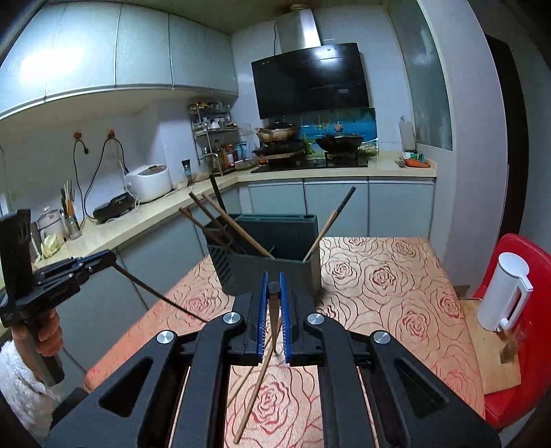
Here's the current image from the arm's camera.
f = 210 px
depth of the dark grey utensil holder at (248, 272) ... 15.2 in.
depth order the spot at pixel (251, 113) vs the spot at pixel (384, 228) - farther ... The spot at pixel (251, 113).
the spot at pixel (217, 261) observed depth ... 16.3 in.
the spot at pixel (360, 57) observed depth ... 44.1 in.
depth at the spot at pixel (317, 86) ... 49.8 in.
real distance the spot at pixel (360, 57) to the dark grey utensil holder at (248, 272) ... 66.7 in.
